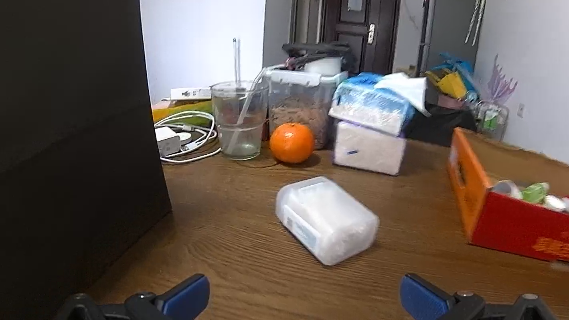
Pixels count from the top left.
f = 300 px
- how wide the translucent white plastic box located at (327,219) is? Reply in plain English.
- 9.6 cm or so.
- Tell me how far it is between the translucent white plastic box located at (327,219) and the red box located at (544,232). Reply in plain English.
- About 25.3 cm.
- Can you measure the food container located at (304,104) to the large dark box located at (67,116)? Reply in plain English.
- Best guess: 34.8 cm.
